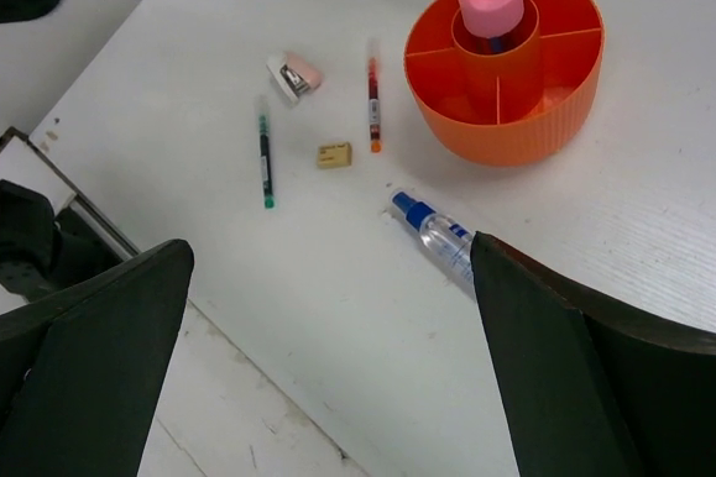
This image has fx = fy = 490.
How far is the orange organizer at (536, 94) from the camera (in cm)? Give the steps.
Actual size ≈ 14.5 cm
Edge pixels: (414, 96), (603, 45)
Size in the image = √((603 − 414)² + (96 − 45)²) = 196 px
Distance = focal length × actual size / size in the image = 490 × 14.5 / 196 = 36.2 cm
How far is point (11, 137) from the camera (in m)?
0.717
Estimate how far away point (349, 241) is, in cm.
45.6
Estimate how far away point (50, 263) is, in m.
0.476
